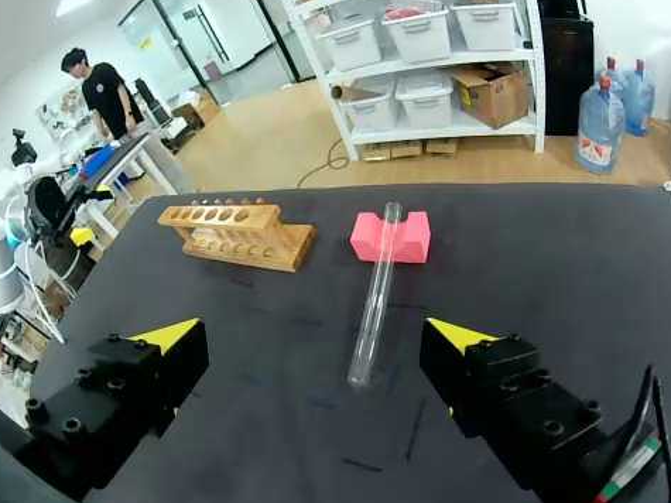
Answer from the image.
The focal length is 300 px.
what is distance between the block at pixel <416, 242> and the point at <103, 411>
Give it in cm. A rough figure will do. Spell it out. Twenty-nine centimetres.
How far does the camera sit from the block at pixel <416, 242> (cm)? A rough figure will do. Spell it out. Twenty-nine centimetres.
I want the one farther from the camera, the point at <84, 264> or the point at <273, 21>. The point at <273, 21>.
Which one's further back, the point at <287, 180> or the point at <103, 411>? The point at <287, 180>.
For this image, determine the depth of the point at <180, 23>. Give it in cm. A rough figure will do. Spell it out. Two hundred ninety-six centimetres.
